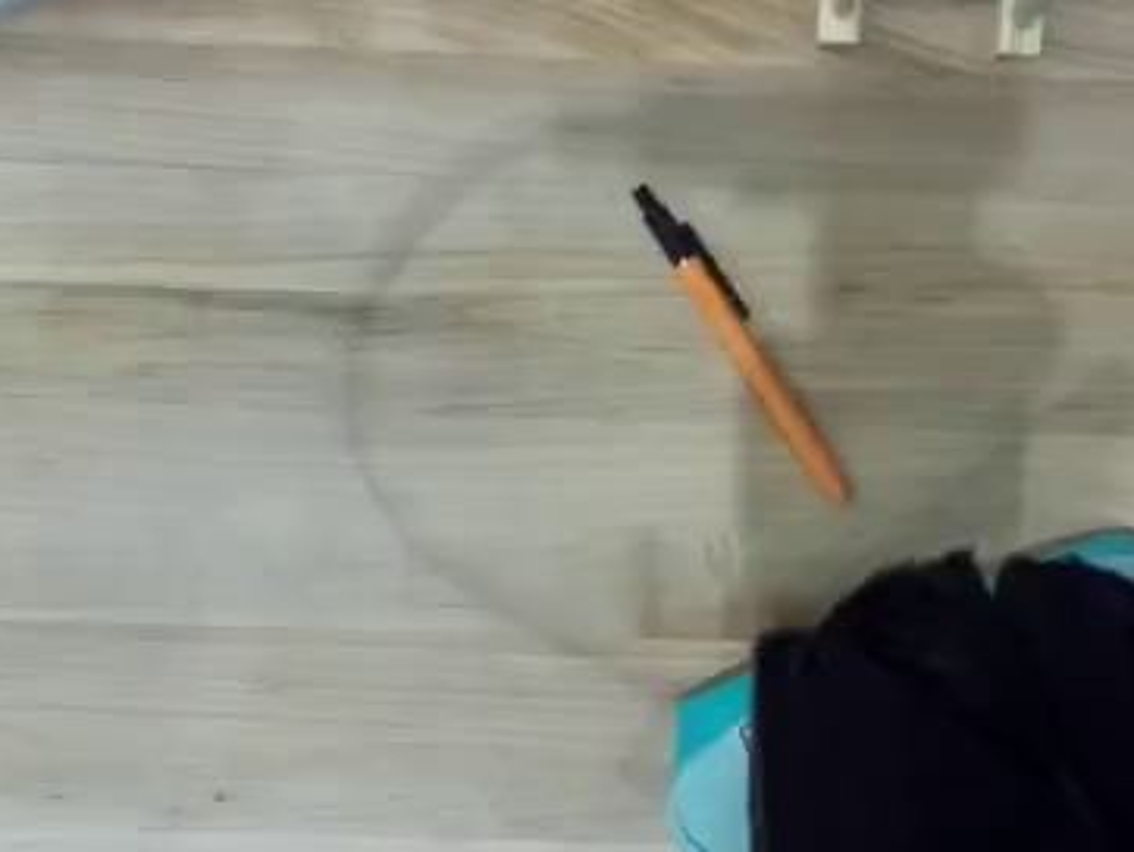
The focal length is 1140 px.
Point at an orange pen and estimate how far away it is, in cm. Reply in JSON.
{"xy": [709, 289], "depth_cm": 44.4}
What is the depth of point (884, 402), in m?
0.459
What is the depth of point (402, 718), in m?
0.477
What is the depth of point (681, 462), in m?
0.461
